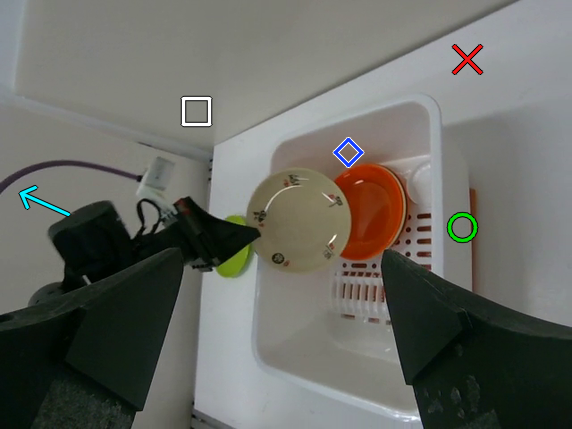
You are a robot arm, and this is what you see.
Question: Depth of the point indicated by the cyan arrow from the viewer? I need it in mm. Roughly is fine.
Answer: It's 735 millimetres away.

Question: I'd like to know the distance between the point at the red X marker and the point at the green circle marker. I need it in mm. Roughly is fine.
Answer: My estimate is 290 millimetres.

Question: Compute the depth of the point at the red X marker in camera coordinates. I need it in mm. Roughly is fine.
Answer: The point at the red X marker sits about 527 millimetres away.

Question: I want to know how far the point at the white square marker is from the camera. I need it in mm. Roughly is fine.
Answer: I'd say 820 millimetres.

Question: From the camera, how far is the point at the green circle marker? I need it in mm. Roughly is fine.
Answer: Somewhere near 399 millimetres.

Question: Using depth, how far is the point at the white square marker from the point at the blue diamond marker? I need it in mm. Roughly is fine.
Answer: About 439 millimetres apart.

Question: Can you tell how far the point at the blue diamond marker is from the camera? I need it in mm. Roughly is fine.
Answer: Roughly 548 millimetres.

